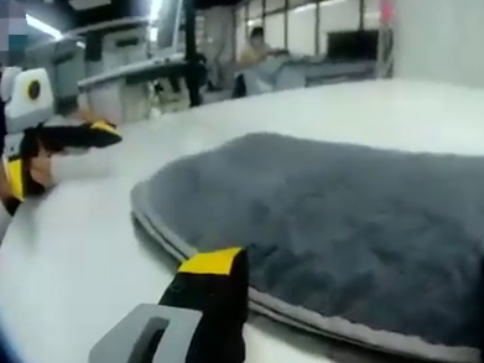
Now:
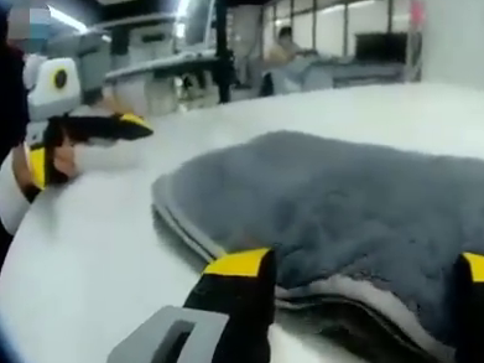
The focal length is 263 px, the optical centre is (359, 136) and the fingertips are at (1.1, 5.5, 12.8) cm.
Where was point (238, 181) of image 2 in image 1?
[214, 185]
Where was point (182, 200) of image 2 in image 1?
[159, 206]
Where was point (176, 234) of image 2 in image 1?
[155, 241]
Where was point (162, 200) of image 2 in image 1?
[141, 207]
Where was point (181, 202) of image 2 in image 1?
[158, 208]
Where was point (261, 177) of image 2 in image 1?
[238, 181]
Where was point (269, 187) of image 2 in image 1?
[246, 190]
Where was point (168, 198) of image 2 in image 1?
[146, 205]
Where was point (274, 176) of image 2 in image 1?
[251, 179]
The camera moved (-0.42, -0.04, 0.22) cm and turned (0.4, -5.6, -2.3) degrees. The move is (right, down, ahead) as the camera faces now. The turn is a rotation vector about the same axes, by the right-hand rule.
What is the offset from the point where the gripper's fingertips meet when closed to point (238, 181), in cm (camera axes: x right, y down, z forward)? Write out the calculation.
Match in image 1: (214, 185)
Lens distortion: too large to triangulate
Estimated depth ≈ 15.0 cm
Right of the camera ≈ -7.5 cm
Down from the camera ≈ 2.8 cm
Offset = (right, down, depth) - fingertips = (-7.5, 2.8, 15.0) - (1.1, 5.5, 12.8) = (-8.6, -2.7, 2.2) cm
Between the fingers? no
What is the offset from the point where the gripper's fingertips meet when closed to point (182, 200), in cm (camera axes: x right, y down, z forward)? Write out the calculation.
Match in image 1: (159, 206)
Lens distortion: too large to triangulate
Estimated depth ≈ 13.6 cm
Right of the camera ≈ -11.2 cm
Down from the camera ≈ 4.1 cm
Offset = (right, down, depth) - fingertips = (-11.2, 4.1, 13.6) - (1.1, 5.5, 12.8) = (-12.3, -1.4, 0.8) cm
Between the fingers? no
